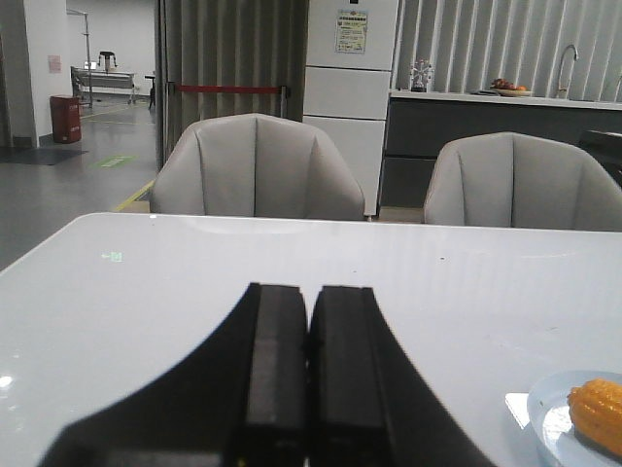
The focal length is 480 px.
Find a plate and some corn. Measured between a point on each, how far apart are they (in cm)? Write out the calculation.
Plate: pixel (560, 447), depth ≈ 37.8 cm
Corn: pixel (595, 403), depth ≈ 37.9 cm
Gap in the image plane ≈ 4.4 cm
Depth gap = 37.9 - 37.8 = 0.1 cm
Straight-line distance = sqrt(gap in the image plane^2 + depth gap^2) = sqrt(4.4^2 + 0.1^2) = 4.4 cm
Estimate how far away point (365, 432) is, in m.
0.069
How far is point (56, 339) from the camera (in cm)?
48.1
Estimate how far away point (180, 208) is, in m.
1.054
